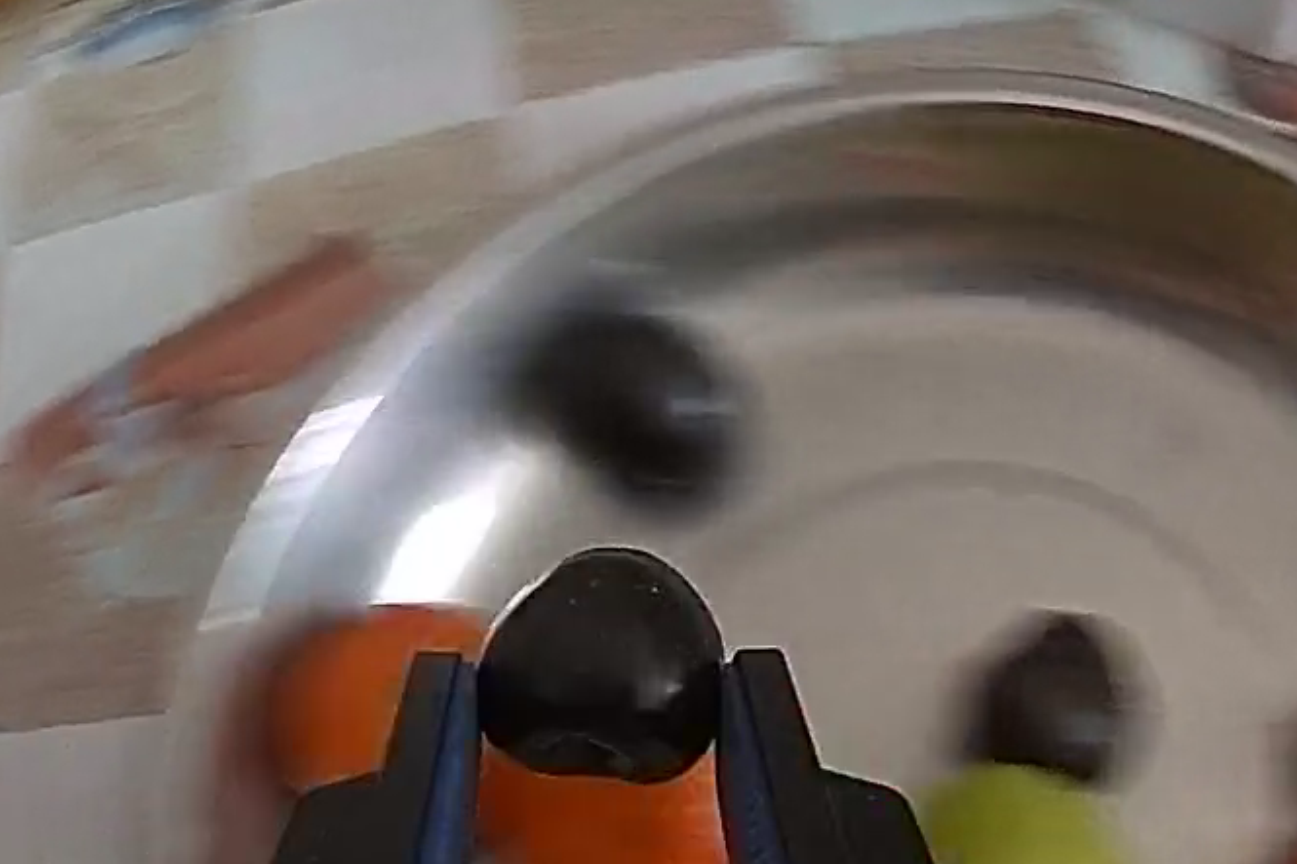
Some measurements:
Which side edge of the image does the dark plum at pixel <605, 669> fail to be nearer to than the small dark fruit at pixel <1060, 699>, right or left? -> Right
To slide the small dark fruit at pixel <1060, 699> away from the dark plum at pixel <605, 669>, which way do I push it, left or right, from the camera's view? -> Right
